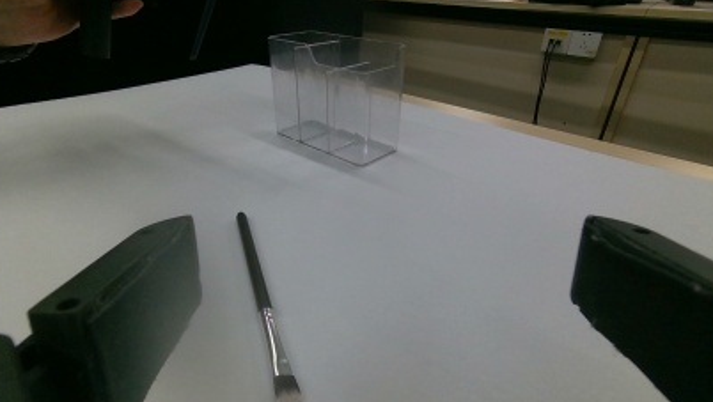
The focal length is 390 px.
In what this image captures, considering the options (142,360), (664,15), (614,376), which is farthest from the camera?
(664,15)

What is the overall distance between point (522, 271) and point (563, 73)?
1399 millimetres

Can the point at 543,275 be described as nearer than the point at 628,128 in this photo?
Yes

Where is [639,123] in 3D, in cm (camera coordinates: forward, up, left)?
(129.9, 26.1, -94.5)

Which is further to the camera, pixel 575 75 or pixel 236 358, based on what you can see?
pixel 575 75

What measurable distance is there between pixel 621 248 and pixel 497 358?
13.0 centimetres

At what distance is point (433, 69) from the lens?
1679 mm

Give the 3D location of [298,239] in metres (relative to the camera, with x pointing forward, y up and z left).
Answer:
(0.260, -0.026, 0.039)

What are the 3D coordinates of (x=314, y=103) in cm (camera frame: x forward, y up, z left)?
(35.9, 9.1, 3.9)

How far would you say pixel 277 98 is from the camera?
1.301ft

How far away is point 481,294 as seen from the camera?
21.7cm

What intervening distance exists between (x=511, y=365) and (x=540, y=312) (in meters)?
0.042

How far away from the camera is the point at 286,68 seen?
367 mm

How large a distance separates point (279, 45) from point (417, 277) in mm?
257

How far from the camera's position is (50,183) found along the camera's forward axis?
325mm

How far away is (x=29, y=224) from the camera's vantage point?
0.273m

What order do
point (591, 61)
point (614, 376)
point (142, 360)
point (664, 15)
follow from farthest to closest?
point (591, 61) → point (664, 15) → point (614, 376) → point (142, 360)

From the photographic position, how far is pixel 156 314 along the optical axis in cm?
6.7

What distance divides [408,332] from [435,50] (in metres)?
1.634

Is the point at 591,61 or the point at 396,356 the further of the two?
the point at 591,61

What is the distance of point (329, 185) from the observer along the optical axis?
12.84 inches

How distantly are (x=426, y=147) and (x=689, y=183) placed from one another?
227mm

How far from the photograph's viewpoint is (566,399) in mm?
164
